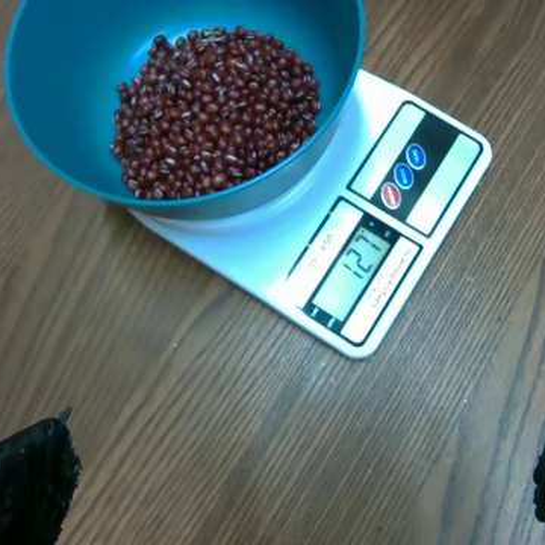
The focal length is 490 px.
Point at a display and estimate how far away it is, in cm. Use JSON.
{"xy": [350, 274], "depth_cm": 27.4}
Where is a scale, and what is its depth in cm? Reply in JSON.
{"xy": [326, 252], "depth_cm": 27.7}
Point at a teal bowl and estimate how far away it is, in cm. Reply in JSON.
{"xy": [80, 40], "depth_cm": 26.2}
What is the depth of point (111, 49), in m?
0.28
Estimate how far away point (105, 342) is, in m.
0.29
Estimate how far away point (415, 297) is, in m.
0.28
